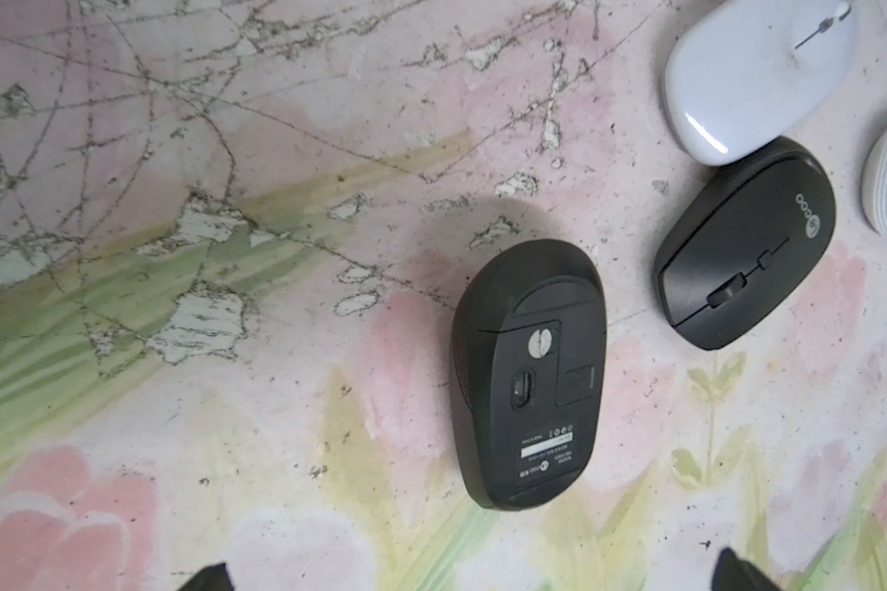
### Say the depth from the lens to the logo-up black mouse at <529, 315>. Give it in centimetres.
Estimated at 16.8 cm.

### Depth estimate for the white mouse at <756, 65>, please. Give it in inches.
It's 8.1 in away.

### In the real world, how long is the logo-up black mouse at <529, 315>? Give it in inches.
It measures roughly 3.6 in.

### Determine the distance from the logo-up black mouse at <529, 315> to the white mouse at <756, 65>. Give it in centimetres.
~13.7 cm

